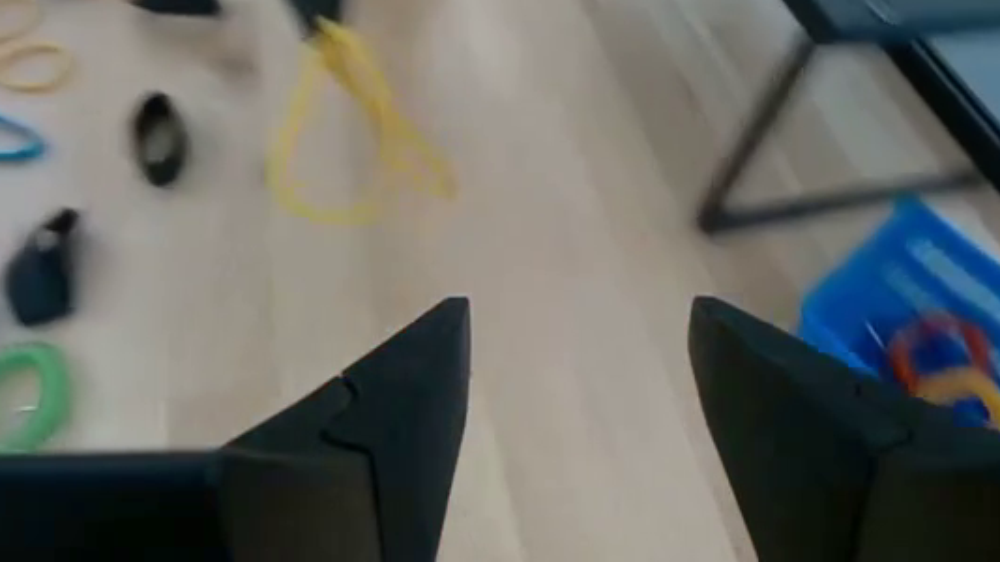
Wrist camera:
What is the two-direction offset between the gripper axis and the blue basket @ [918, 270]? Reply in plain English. The in-plane displacement from the gripper axis to the blue basket @ [918, 270] amounts to 20.6 centimeters right and 8.9 centimeters down.
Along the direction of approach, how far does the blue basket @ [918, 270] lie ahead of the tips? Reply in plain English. Measured along the approach axis, the fingertips are short of the blue basket by 21.2 centimeters.
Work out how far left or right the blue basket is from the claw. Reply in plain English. The lateral offset of the blue basket from the gripper fingertips is 20.6 centimeters right.
